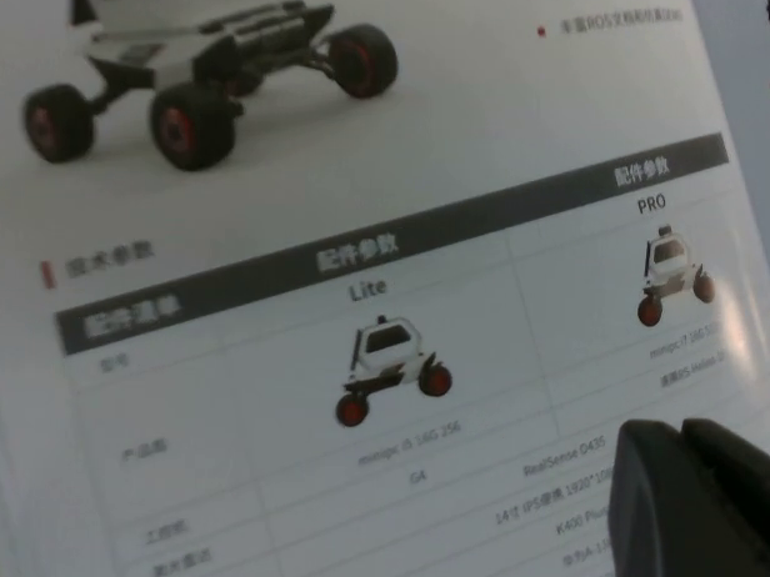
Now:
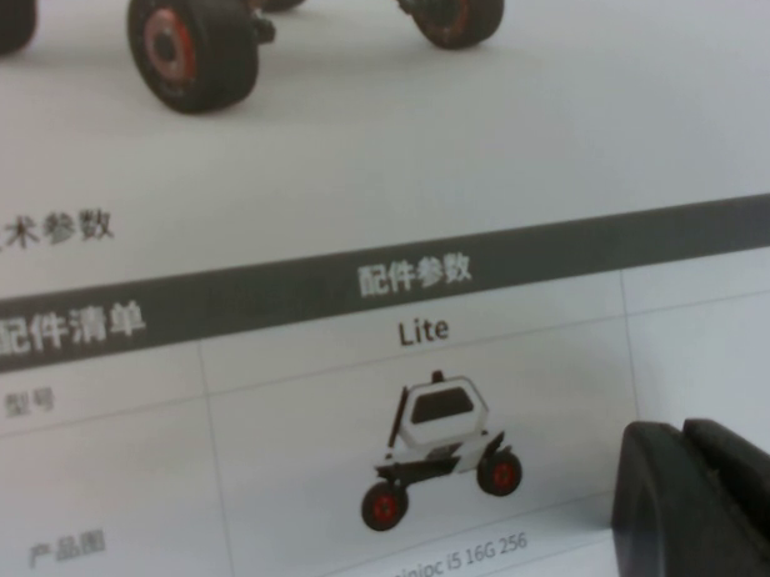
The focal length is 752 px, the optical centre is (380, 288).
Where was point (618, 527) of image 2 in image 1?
on the gripper
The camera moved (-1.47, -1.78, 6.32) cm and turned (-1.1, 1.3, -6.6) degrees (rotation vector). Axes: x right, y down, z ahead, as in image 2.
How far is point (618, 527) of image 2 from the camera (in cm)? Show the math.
Match in image 1: it moves with the camera, so can't triangulate
Estimated depth ≈ 11.4 cm
